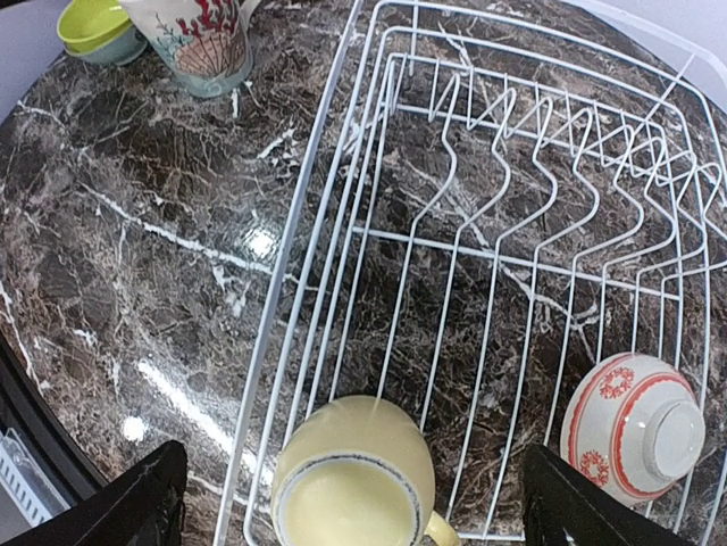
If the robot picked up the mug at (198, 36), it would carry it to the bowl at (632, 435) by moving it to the right in the frame.
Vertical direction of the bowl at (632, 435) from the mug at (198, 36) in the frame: down
